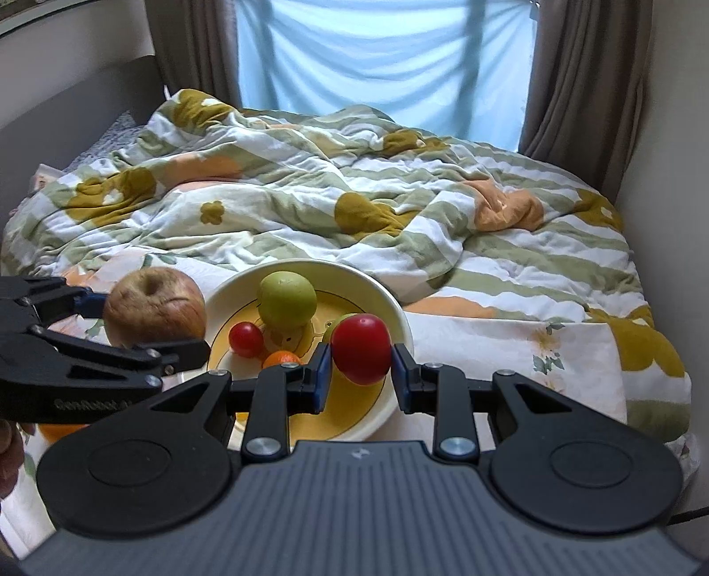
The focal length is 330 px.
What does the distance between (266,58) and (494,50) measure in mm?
1018

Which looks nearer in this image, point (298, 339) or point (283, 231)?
point (298, 339)

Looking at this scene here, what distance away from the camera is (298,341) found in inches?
11.47

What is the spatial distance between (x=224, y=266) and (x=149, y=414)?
2.007ft

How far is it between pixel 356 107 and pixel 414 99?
276 mm

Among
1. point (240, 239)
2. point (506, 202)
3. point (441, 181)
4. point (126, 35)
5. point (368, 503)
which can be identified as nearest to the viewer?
point (368, 503)

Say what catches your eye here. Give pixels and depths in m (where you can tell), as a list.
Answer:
- small red tomato (245, 339): 0.265 m
- crumpled green-striped duvet (309, 199): 0.722 m
- small orange fruit (281, 358)
- bowl (390, 305): 0.287 m

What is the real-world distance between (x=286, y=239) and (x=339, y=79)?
0.978 metres

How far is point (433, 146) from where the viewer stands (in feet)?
3.366

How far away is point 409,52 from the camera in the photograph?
1.126 m

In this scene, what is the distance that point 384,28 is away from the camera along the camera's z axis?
107.6cm

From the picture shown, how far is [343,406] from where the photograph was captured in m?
0.246

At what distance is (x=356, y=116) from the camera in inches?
43.59

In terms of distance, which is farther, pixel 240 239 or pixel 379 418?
pixel 240 239

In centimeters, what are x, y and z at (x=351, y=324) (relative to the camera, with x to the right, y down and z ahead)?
(-0.3, 2.2, 13.7)

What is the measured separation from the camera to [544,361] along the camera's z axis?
27.9 centimetres

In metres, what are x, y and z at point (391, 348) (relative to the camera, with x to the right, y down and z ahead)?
(0.014, 0.032, 0.136)

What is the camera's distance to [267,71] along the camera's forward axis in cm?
131.9
